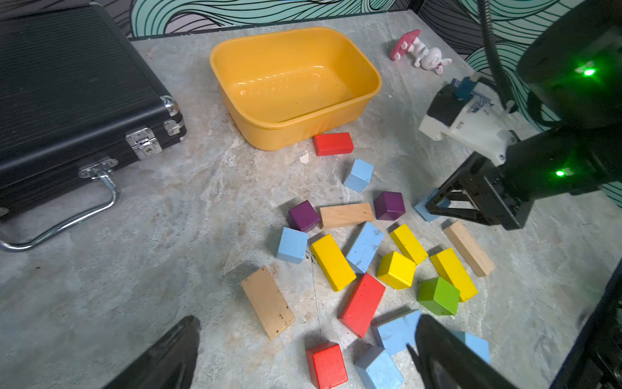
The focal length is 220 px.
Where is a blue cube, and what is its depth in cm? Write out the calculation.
Position in the image: (361, 170)
Edge pixels: (353, 189), (366, 162)
Size in the image = sqrt((366 - 353)^2 + (189 - 162)^2) = 30 px
Real size ≈ 4.2 cm
Depth = focal length * real size / size in the image = 220 * 4.2 / 30 = 30.8 cm
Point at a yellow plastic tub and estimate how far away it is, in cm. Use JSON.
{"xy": [299, 81], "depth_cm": 40.2}
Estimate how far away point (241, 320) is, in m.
0.231
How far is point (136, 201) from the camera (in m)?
0.258
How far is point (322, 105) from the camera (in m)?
0.388
